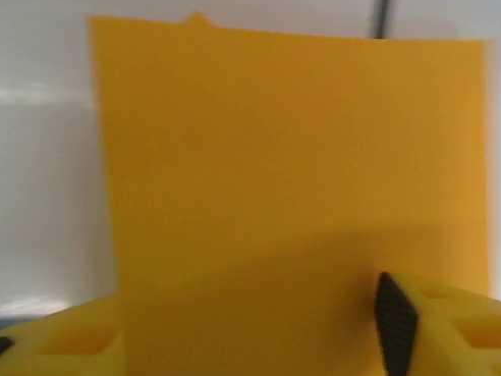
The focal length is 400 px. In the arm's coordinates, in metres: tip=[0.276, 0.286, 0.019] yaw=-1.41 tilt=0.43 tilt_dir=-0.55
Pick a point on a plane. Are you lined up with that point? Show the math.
Plane: pixel (287, 173)
Spot straight below the gripper: (282, 292)
Offset right in the picture ≈ 0.003 m
Offset up in the picture ≈ 0.027 m
Picture right, in the arm's axes = (cos(yaw), sin(yaw)) = (cos(-1.41), sin(-1.41)) = (0.160, -0.987)
Picture up, in the arm's axes = (-sin(yaw), cos(yaw)) = (0.987, 0.160)
Move = offset right * picture right + offset up * picture up = 0.003 * (0.160, -0.987) + 0.027 * (0.987, 0.160) = (0.027, 0.001) m
New position = tip + move = (0.276, 0.286) + (0.027, 0.001) = (0.303, 0.287) m
Length of the move = sqrt(0.027^2 + 0.001^2) = 0.027 m
Lined up (within 0.02 m)? 0.027 >= 0.02, so no
